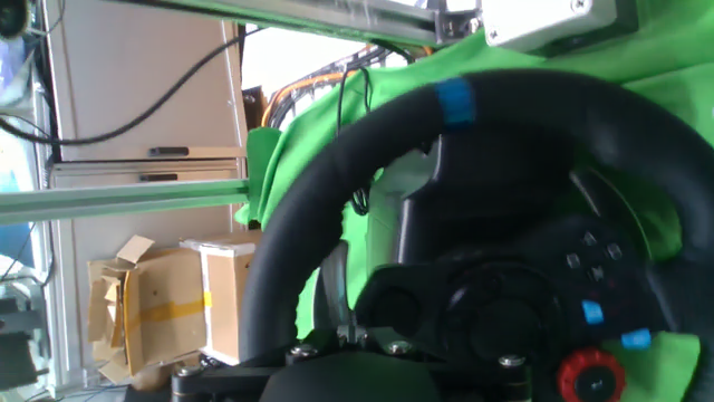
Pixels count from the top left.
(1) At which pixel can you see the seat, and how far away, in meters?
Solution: not in view
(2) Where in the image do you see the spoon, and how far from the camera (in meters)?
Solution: not in frame
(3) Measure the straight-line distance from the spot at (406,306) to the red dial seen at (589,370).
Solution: 0.100 m
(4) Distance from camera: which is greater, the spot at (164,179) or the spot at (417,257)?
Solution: the spot at (164,179)
